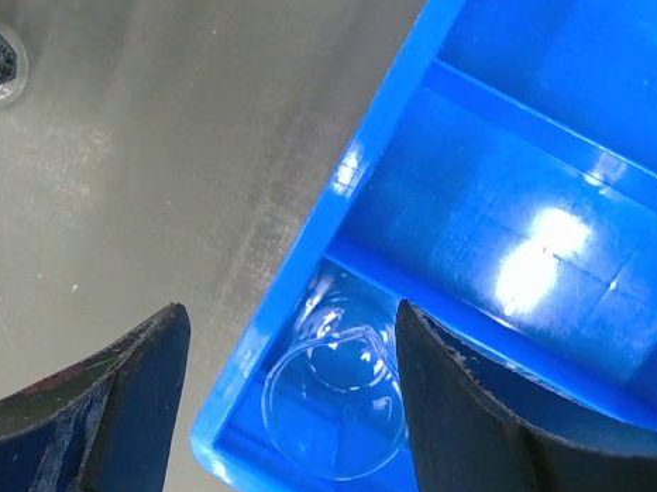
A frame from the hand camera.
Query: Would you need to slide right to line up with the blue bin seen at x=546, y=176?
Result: Yes.
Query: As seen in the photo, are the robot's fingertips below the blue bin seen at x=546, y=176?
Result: Yes.
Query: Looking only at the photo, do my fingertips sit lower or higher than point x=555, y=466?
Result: Higher.
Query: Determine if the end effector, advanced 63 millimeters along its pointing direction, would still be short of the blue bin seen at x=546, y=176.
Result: Yes.
